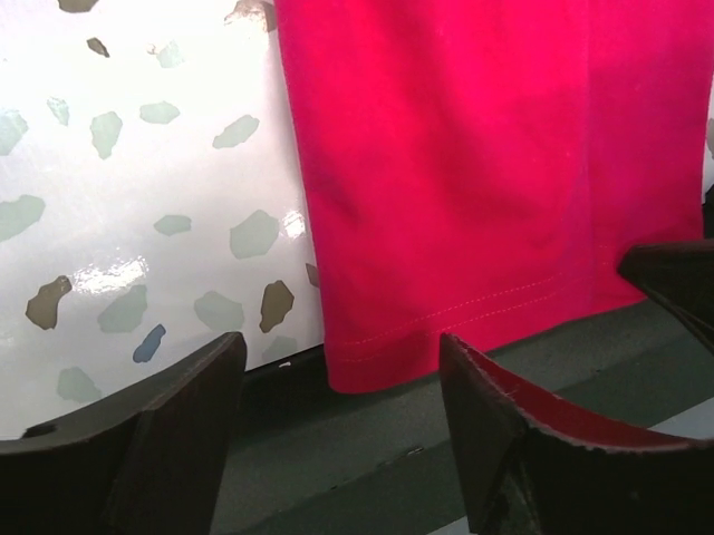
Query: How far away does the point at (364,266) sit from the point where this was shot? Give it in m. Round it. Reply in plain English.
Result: From the lens, the point at (364,266) is about 0.15 metres away.
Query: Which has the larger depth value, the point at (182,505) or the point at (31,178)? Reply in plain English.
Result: Checking the point at (182,505) against the point at (31,178), the farther from the camera turns out to be the point at (31,178).
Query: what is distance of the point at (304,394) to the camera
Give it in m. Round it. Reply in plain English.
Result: From where the picture was taken, the point at (304,394) is about 0.17 metres away.
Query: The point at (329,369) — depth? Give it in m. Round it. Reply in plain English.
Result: The depth of the point at (329,369) is 0.16 metres.
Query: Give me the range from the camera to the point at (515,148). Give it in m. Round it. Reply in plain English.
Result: The range from the camera to the point at (515,148) is 0.15 metres.
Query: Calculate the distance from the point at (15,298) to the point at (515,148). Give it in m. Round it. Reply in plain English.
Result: From the point at (15,298) to the point at (515,148) it is 0.17 metres.
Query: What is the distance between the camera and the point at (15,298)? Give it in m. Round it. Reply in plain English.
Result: The point at (15,298) lies at roughly 0.14 metres from the camera.
